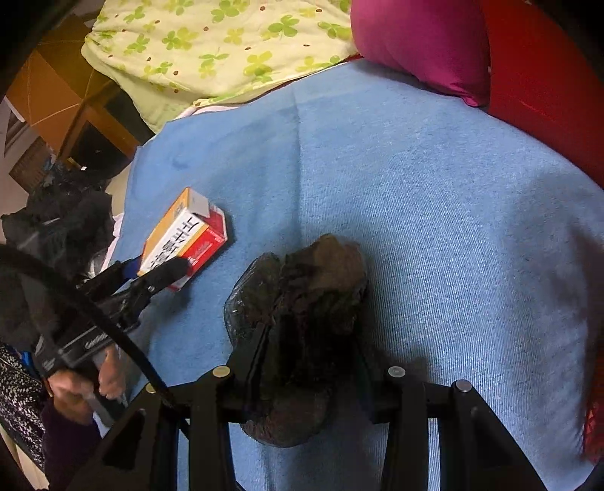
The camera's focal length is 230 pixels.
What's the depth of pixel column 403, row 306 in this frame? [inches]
4.8in
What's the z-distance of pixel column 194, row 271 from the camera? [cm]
19.6cm
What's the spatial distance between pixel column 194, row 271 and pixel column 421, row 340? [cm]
19.0cm
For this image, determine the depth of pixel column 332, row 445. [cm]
10.1cm
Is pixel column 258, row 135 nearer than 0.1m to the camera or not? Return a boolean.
false
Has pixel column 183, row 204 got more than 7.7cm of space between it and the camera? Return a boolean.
true
